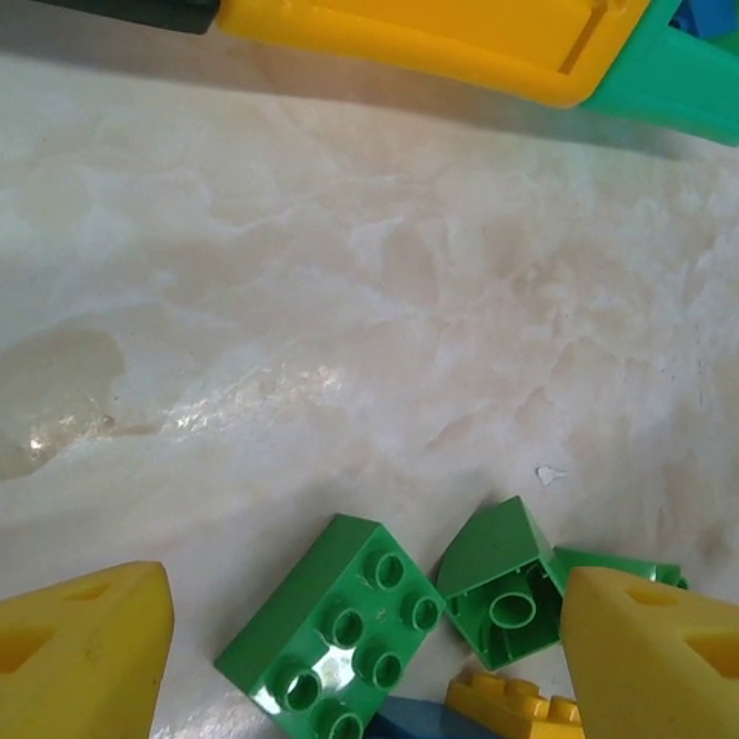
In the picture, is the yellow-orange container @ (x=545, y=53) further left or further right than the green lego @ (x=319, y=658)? Right
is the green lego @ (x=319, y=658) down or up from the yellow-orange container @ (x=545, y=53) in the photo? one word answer Down
